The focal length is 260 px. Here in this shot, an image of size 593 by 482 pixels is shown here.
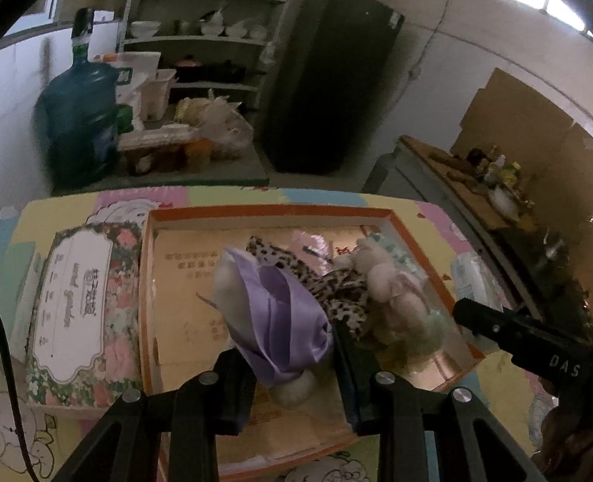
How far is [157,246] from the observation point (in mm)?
225

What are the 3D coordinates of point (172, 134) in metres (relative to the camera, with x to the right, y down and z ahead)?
(-0.394, -0.346, 0.720)

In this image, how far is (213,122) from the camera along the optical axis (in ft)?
2.738

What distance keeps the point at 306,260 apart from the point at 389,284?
0.070 m

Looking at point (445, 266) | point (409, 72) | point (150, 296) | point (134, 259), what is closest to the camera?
point (134, 259)

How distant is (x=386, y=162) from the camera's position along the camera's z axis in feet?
4.617

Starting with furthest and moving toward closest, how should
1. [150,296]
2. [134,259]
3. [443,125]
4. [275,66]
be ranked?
[275,66] > [443,125] > [150,296] > [134,259]

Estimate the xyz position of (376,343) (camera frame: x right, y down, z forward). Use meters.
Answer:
(0.073, 0.092, 0.214)

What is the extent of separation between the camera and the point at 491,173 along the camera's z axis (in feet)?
3.219

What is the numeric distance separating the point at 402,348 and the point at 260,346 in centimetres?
19.4

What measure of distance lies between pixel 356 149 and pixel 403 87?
666mm

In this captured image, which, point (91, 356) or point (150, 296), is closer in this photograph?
point (91, 356)

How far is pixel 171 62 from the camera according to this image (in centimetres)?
128.1

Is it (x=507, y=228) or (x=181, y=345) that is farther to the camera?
(x=507, y=228)

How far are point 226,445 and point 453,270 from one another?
0.705ft

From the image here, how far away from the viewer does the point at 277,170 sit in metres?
1.938

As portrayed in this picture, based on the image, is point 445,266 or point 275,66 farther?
point 275,66

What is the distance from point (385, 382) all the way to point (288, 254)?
5.00 inches

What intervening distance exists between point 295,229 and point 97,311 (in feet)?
0.714

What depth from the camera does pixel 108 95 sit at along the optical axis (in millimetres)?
541

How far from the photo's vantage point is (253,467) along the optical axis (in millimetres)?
121

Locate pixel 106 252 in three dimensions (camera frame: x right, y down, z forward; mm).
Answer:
(-132, 5, 146)

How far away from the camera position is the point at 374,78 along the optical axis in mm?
1530
